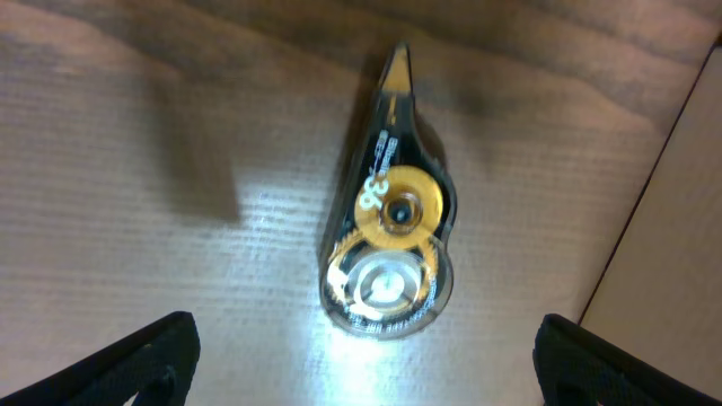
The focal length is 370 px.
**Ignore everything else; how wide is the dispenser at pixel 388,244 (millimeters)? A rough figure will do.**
Around 37 mm

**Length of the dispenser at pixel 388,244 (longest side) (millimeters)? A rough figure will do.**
Around 99 mm

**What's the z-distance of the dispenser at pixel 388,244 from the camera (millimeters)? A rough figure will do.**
Around 120 mm

